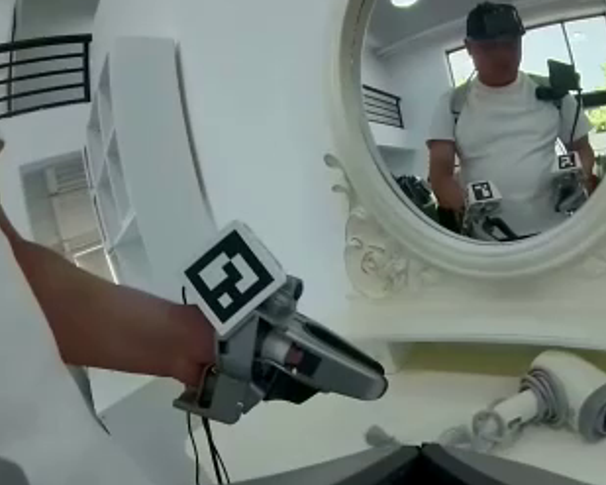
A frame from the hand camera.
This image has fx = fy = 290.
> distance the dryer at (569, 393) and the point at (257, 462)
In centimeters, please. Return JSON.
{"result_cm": 44.1}
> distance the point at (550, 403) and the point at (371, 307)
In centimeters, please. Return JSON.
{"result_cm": 41.2}
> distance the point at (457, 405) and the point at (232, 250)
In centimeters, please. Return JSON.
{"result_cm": 35.5}
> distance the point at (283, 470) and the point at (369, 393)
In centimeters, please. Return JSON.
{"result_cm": 23.2}
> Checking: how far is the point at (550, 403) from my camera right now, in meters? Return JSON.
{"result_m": 0.211}
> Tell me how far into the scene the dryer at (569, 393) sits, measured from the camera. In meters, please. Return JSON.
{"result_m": 0.194}
